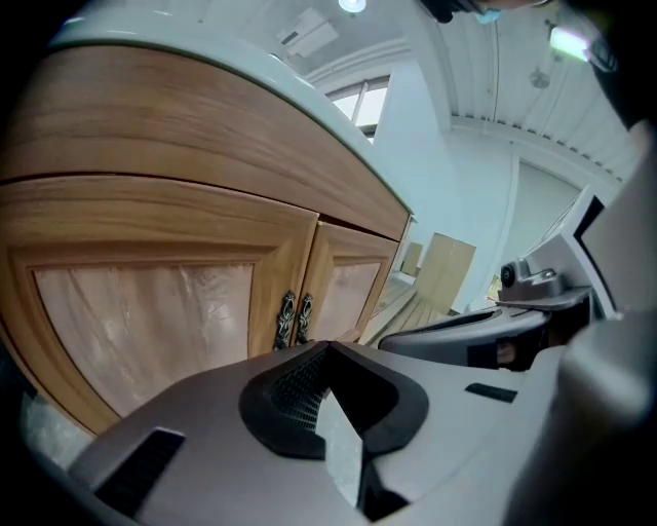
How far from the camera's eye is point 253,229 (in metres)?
0.104

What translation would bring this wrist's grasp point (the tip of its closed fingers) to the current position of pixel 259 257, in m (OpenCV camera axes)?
(-0.062, -0.061, 0.007)

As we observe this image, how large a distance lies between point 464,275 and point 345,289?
88.18 inches

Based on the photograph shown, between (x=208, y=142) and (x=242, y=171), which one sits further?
(x=242, y=171)

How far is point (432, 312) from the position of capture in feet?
4.850

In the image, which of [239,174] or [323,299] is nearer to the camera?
[239,174]

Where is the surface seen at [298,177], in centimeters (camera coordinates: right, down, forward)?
(-2.3, -7.0, 11.1)

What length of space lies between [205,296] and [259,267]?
47 millimetres

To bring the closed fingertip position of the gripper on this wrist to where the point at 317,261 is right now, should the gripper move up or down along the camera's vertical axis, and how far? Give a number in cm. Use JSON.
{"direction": "up", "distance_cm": 5.9}

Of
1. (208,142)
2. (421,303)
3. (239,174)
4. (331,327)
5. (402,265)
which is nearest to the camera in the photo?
(208,142)

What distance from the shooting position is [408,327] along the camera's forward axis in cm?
106.4

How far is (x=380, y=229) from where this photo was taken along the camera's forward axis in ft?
0.828

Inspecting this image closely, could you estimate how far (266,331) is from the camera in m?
0.154

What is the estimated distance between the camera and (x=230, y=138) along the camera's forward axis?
67mm

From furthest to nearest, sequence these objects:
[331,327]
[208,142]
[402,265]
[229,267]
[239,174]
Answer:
1. [402,265]
2. [331,327]
3. [229,267]
4. [239,174]
5. [208,142]

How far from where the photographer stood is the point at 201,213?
75 millimetres

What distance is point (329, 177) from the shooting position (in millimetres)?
132

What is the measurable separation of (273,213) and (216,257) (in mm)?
52

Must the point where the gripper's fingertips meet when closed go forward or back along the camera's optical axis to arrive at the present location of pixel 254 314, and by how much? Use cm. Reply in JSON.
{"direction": "forward", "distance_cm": 2.5}

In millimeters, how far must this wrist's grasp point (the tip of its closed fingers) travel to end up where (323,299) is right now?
104

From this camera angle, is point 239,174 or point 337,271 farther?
point 337,271

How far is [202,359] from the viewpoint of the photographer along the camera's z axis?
10.9 centimetres

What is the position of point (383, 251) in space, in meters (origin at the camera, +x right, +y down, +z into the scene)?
(0.113, -0.031, 0.301)

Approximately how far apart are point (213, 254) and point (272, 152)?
3.17 inches

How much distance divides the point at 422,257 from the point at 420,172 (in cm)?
130.7

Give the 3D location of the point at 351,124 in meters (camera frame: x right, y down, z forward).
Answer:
(0.023, -0.135, 0.116)

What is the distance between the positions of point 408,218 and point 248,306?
1.197 feet
